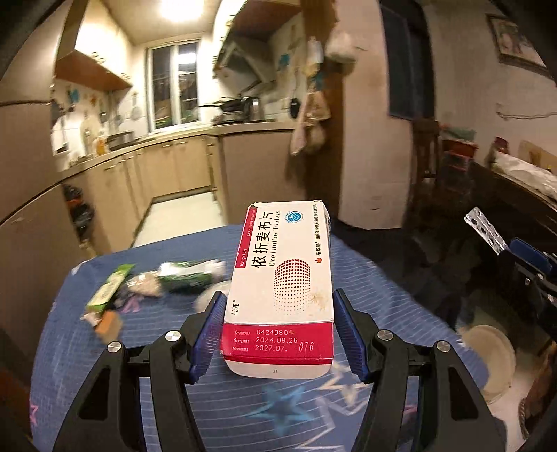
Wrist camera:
<question>Measure the width of the white-and-red cardboard medicine box from the image. Use m.</question>
<answer>0.058 metres</answer>
<question>As seen in the photo, which lies farther from the camera: the white-and-red cardboard medicine box or the blue star-patterned tablecloth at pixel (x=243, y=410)?</question>
<answer>the blue star-patterned tablecloth</answer>
<question>How far do you reckon the blue star-patterned tablecloth is from the white-and-red cardboard medicine box at pixel (x=282, y=288) in m?</question>
<answer>0.193 metres</answer>
